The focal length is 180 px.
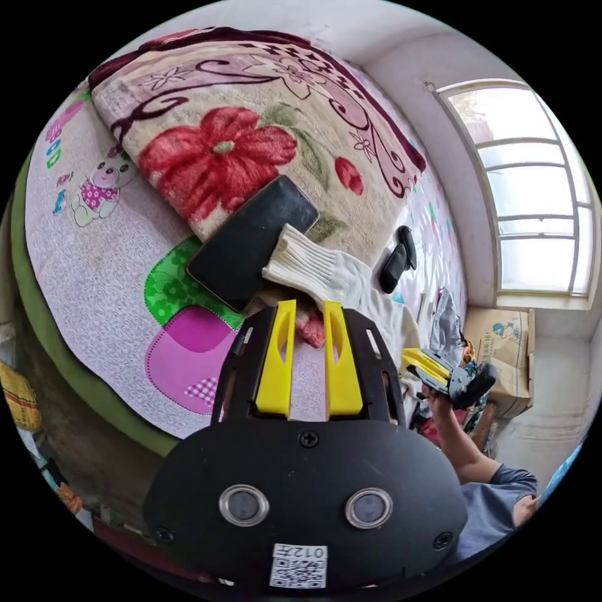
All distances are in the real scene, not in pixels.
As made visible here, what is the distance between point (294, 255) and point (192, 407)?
23.2 cm

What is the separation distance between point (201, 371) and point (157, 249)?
15.0 centimetres

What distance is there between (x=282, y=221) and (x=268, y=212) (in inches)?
0.80

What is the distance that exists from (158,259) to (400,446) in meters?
0.238

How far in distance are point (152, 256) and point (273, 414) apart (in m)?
0.198

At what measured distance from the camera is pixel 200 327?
0.184 m

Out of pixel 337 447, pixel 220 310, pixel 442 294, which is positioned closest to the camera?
pixel 337 447

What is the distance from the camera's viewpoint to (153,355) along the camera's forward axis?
0.494ft

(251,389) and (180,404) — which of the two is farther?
(180,404)

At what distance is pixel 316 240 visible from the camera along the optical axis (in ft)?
0.801

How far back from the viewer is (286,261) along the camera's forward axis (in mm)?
207

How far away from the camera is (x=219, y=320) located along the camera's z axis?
19.5 centimetres

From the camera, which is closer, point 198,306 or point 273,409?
point 273,409

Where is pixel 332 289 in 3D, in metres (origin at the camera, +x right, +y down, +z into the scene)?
(0.043, -0.023, 0.251)

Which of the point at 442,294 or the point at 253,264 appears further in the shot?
the point at 442,294

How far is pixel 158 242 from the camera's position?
0.148 meters

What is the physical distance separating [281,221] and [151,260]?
158 millimetres

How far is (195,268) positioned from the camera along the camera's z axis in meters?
0.156

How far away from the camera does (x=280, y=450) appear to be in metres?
0.043

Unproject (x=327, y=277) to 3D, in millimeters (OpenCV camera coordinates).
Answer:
(35, -39, 242)

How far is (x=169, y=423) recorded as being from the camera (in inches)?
6.00

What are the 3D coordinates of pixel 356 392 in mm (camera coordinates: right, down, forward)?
(22, 36, 66)

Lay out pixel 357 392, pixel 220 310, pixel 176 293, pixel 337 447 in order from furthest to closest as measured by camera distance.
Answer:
pixel 220 310 > pixel 176 293 > pixel 357 392 > pixel 337 447
